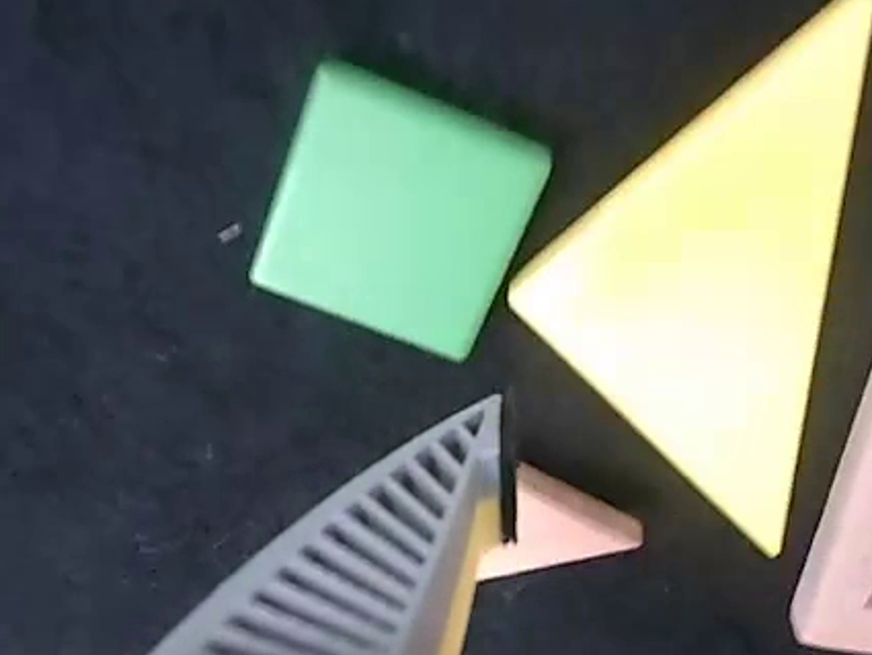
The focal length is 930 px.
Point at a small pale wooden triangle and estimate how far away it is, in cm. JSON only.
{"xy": [563, 526], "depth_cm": 16.3}
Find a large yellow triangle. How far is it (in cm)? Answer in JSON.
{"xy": [717, 327], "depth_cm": 14.9}
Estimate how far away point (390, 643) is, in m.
0.085
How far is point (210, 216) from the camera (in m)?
0.140
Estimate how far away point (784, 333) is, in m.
0.149
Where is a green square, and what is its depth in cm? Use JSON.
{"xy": [399, 208], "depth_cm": 13.6}
